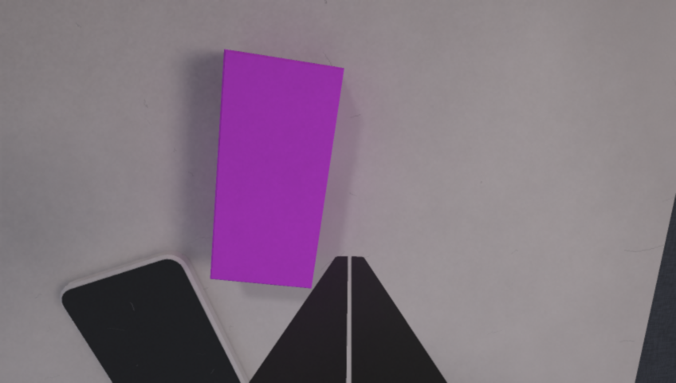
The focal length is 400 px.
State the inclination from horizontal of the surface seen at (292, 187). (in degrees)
0
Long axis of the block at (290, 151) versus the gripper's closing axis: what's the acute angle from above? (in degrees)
81
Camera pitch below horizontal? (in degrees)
71
